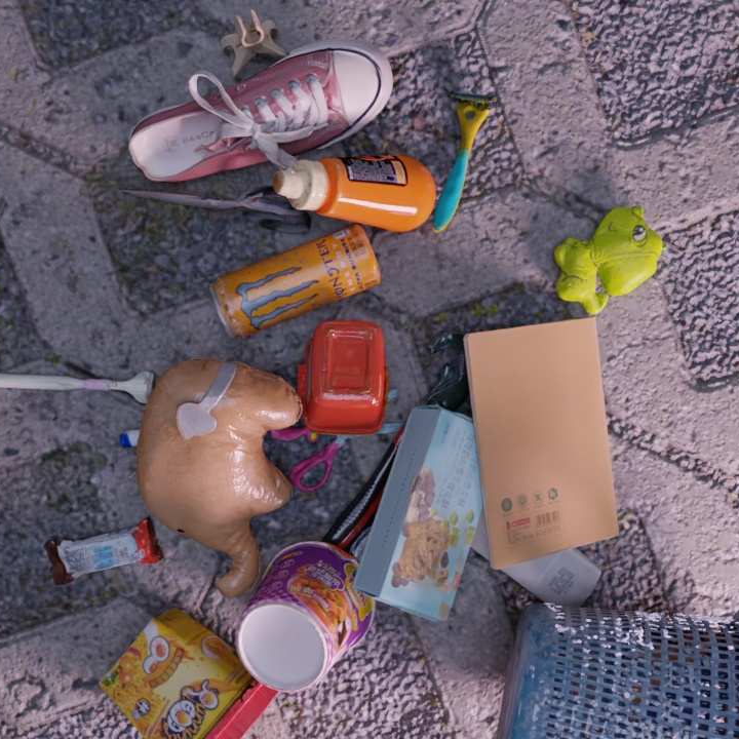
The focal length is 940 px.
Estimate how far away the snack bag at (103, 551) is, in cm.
85.9
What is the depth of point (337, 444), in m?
0.86
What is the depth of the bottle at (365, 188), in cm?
80.4
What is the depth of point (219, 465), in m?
0.79
